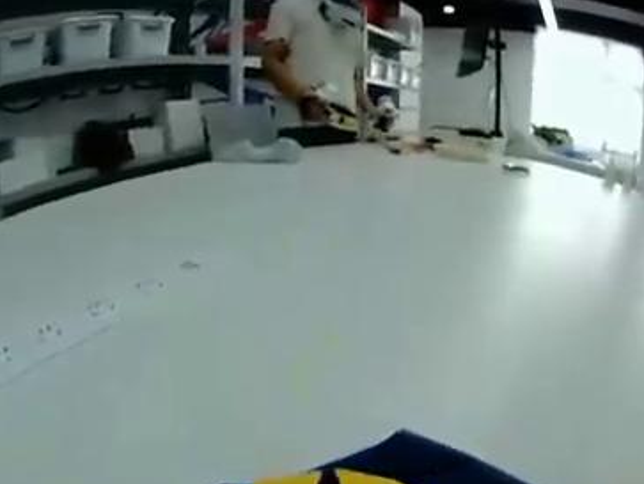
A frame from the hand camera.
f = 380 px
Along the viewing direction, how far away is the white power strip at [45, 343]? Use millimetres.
The camera sees the white power strip at [45, 343] at a depth of 181 millimetres.
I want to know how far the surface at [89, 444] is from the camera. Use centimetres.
In camera coordinates, the surface at [89, 444] has a depth of 11.5 centimetres.
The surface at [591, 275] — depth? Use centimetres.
The surface at [591, 275] is at a depth of 28.5 centimetres.
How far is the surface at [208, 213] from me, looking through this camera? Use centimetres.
The z-distance from the camera to the surface at [208, 213] is 44.3 centimetres.
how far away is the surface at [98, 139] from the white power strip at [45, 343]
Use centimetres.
The actual distance between the white power strip at [45, 343] and the surface at [98, 139] is close to 196.6 centimetres.
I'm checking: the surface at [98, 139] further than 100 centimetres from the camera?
yes
